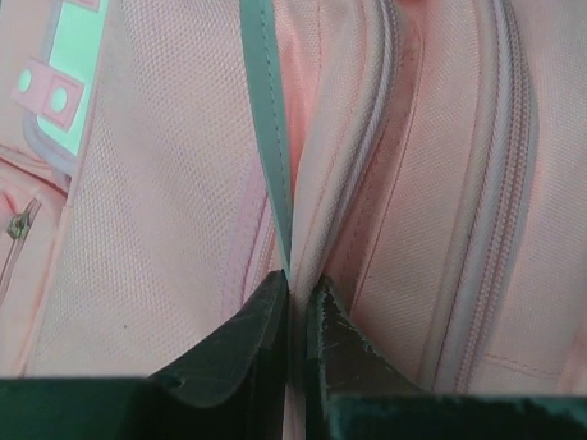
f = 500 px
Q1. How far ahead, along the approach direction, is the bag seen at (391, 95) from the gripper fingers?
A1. Looks like 32 millimeters.

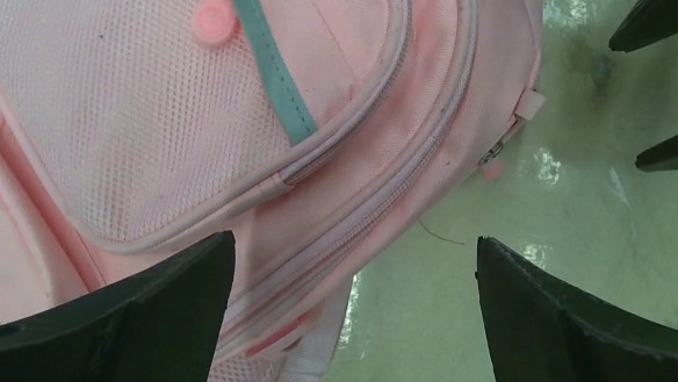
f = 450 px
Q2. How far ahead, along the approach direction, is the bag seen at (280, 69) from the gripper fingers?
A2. Looks like 41 millimeters.

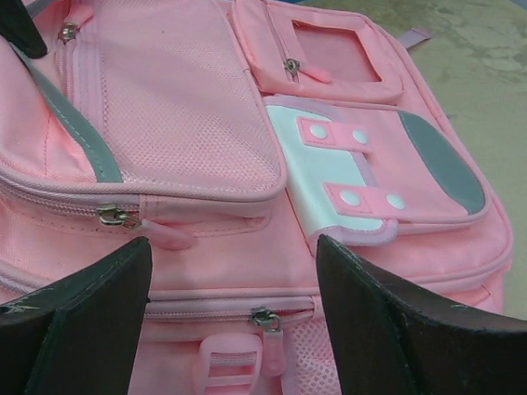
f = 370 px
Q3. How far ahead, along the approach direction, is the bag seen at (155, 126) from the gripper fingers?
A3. Looks like 63 millimeters.

